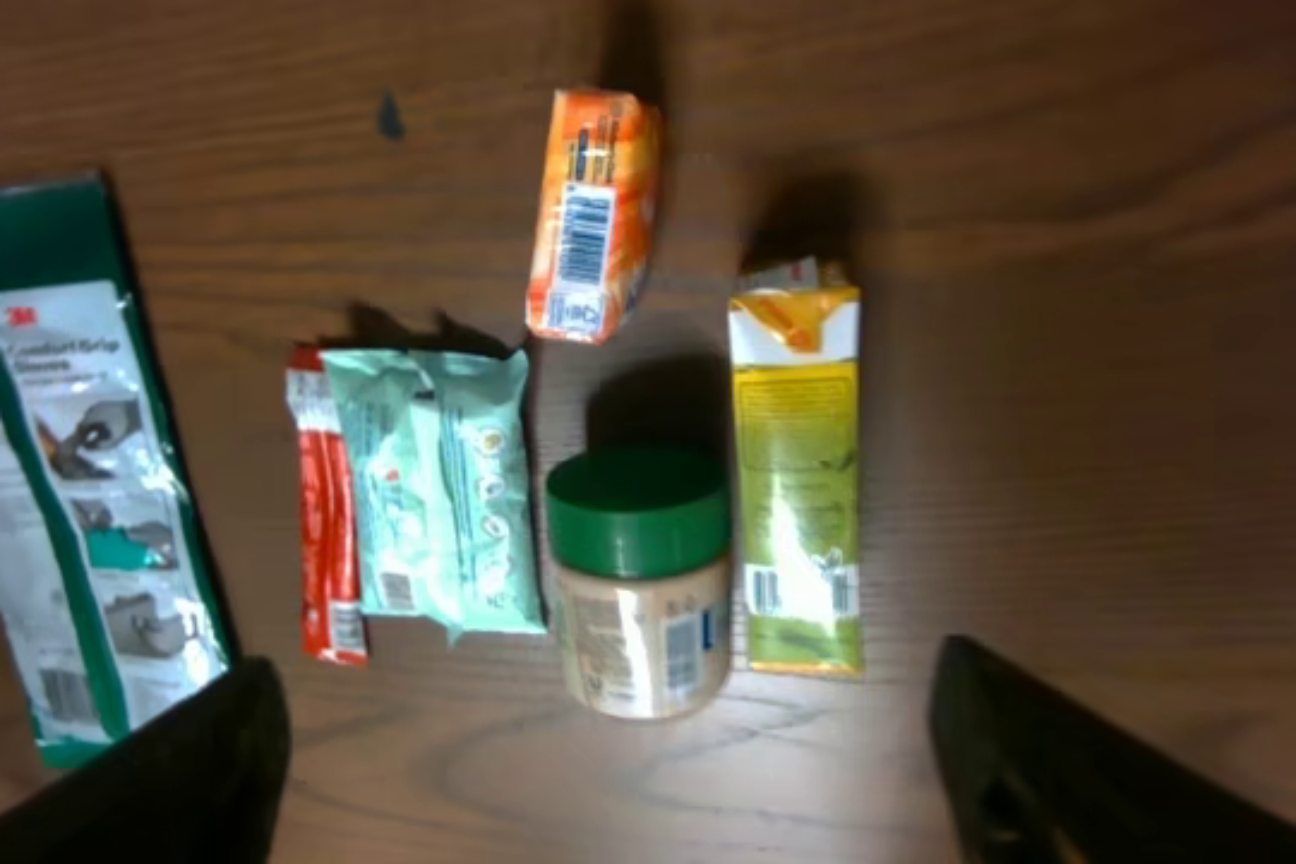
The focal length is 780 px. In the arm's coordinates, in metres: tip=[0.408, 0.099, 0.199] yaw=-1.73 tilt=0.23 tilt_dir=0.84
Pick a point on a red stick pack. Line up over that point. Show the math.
Red stick pack: pixel (330, 567)
Going straight down, the gripper lands at: (704, 357)
Error right in the picture: about -0.160 m
Error up in the picture: about -0.102 m
Picture right, in the arm's axes = (cos(yaw), sin(yaw)) = (cos(-1.73), sin(-1.73)) = (-0.159, -0.987)
Picture up, in the arm's axes = (-sin(yaw), cos(yaw)) = (0.987, -0.159)
Move = error right * picture right + error up * picture up = -0.160 * (-0.159, -0.987) + (-0.102) * (0.987, -0.159) = (-0.075, 0.174) m
Goal = tip + move = (0.408, 0.099) + (-0.075, 0.174) = (0.333, 0.273) m
Length of the move = sqrt((-0.075)^2 + 0.174^2) = 0.189 m
Already lined up (within 0.02 m)? 0.189 >= 0.02, so no
